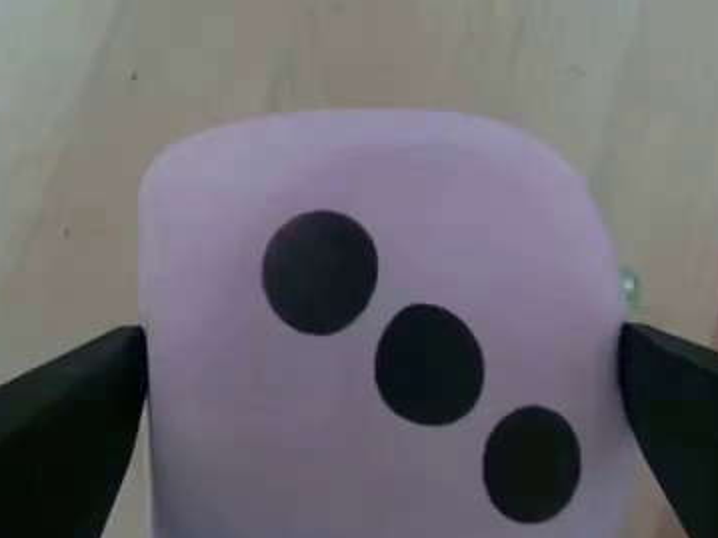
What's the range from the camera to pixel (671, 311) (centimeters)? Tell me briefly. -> Roughly 17.4 cm from the viewpoint.
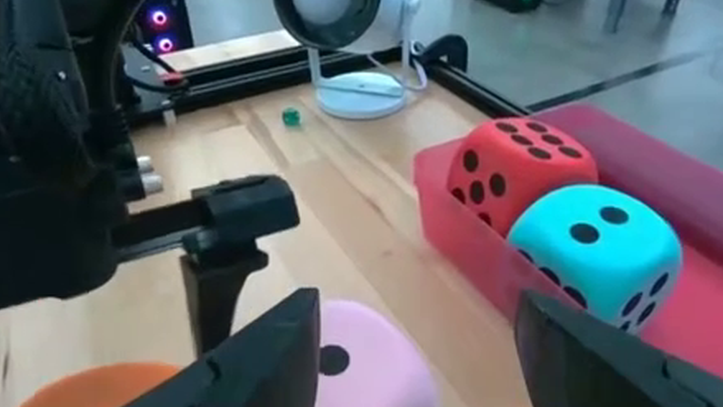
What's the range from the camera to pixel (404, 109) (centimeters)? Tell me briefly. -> Roughly 60.9 cm from the viewpoint.
